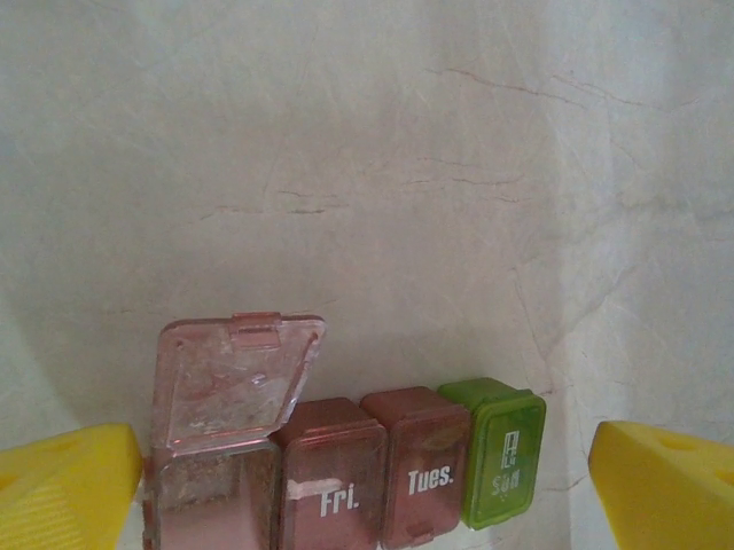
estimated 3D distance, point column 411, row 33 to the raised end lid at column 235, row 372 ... 10.2 cm
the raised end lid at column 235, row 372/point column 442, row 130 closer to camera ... the raised end lid at column 235, row 372
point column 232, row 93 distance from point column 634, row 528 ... 12.2 cm
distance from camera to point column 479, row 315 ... 15.5 cm
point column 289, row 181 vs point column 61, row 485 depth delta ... 4.6 cm
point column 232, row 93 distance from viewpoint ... 10.6 cm
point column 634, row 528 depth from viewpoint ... 7.9 cm
